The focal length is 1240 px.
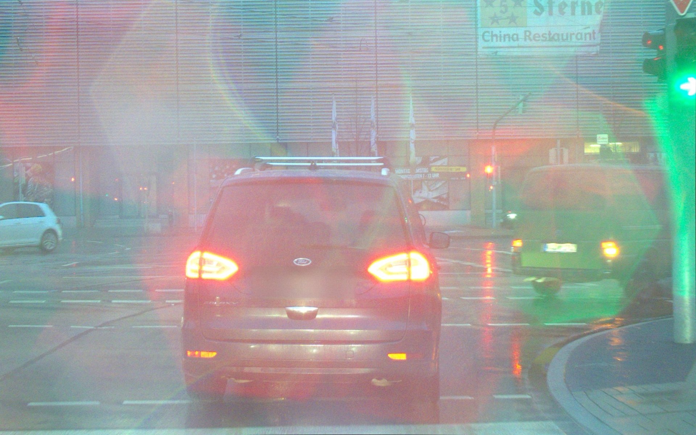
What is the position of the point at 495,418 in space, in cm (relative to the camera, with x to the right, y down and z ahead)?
(96, 131, 795)

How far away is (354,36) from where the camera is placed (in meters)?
66.7

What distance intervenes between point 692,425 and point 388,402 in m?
1.99

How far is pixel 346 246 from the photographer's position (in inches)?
316

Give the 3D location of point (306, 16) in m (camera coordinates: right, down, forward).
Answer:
(-2.09, -10.51, 66.73)

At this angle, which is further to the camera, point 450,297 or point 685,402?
point 685,402

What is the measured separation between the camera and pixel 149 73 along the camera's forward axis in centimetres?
6704

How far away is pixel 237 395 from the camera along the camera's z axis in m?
8.00

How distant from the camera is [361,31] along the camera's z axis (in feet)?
218

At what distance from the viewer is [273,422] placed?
312 inches

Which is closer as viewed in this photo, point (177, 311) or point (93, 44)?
point (177, 311)

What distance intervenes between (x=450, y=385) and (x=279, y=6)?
197 feet

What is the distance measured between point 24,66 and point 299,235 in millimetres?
62007

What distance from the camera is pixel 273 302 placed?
7.93 m

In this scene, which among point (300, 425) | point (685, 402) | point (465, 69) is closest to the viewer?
point (300, 425)

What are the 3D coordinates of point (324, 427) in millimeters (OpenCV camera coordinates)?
(-133, 1361, 7931)

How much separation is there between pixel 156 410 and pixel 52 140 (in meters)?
61.2

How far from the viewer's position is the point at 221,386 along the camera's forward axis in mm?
8008

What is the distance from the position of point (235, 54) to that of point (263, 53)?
1.47 metres

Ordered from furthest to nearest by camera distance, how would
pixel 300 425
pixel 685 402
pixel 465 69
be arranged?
pixel 465 69 → pixel 685 402 → pixel 300 425

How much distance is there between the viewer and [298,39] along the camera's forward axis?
6675 cm

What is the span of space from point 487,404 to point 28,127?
62164mm

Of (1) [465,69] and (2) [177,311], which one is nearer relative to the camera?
(2) [177,311]
